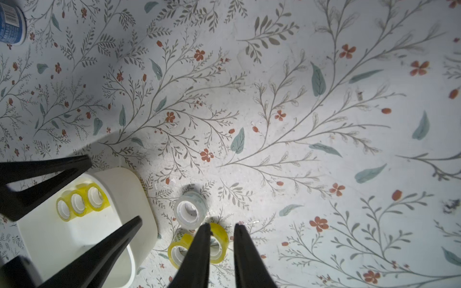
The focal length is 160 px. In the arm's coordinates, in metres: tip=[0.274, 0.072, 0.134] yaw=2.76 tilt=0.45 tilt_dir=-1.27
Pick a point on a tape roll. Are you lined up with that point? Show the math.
Tape roll: at (189, 210)
Spot straight below the gripper: (252, 170)
Offset right in the picture ≈ -0.095 m
Offset up in the picture ≈ -0.069 m
Picture right, in the arm's axes = (cos(yaw), sin(yaw)) = (cos(2.76), sin(2.76)) = (-0.928, 0.372)
Picture up, in the arm's axes = (-sin(yaw), cos(yaw)) = (-0.372, -0.928)
Move = offset right · picture right + offset up · picture up = -0.095 · (-0.928, 0.372) + (-0.069) · (-0.372, -0.928) = (0.114, 0.029) m
New position = tip + move = (0.274, 0.072) + (0.114, 0.029) = (0.388, 0.101) m
Distance to move = √(0.114² + 0.029²) = 0.118 m
Lined up (within 0.02 m)? 0.118 ≥ 0.02, so no
